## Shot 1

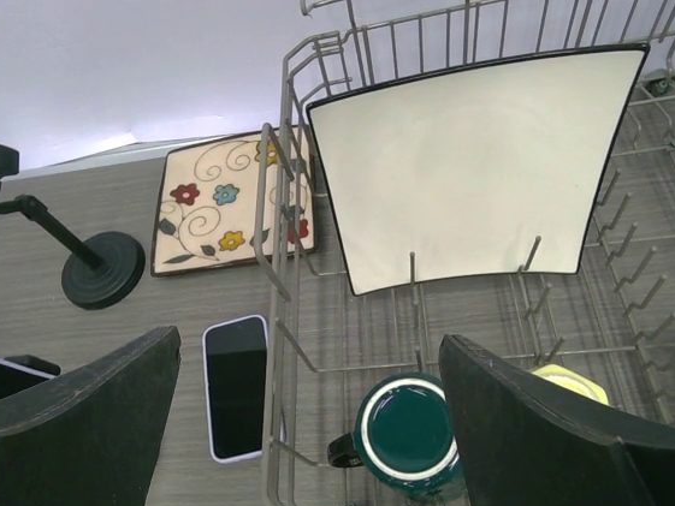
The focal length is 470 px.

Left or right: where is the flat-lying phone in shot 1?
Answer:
left
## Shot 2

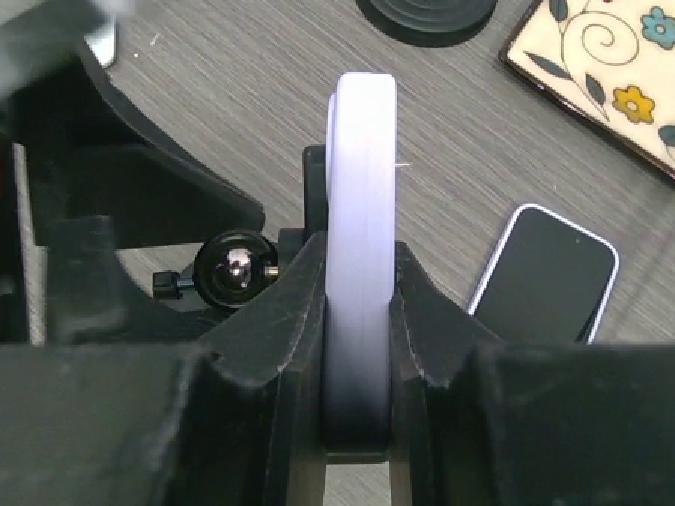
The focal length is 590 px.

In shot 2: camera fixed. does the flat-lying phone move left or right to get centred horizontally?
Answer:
left
